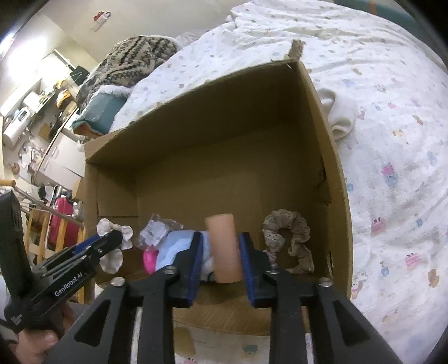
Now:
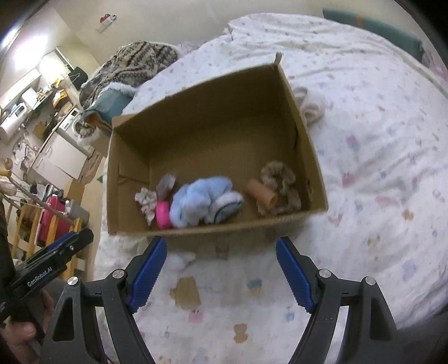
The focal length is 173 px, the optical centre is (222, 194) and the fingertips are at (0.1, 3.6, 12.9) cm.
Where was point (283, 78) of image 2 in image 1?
[306, 80]
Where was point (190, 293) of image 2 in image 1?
[185, 343]
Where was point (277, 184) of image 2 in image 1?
[284, 242]
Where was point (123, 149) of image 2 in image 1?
[100, 182]
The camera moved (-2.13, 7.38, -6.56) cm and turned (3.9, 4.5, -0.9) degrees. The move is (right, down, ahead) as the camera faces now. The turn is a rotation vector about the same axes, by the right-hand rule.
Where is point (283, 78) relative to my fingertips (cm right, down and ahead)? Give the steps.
Match in image 1: (306, 80)
Lens distortion: too large to triangulate
Depth by eye ≈ 15.8 cm
Right of the camera ≈ 7.0 cm
Down from the camera ≈ -13.4 cm
Offset = (right, down, depth) - fingertips = (7.0, -13.4, 15.8) - (0.1, 3.6, 12.9) = (6.9, -17.0, 2.9) cm
Between the fingers? no
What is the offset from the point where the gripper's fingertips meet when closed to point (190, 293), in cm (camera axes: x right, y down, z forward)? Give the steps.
Match in image 1: (185, 343)
Lens distortion: too large to triangulate
Depth by eye ≈ 21.3 cm
Right of the camera ≈ -4.6 cm
Down from the camera ≈ 14.2 cm
Offset = (right, down, depth) - fingertips = (-4.6, 14.2, 21.3) - (0.1, 3.6, 12.9) = (-4.7, 10.6, 8.4) cm
Between the fingers? no
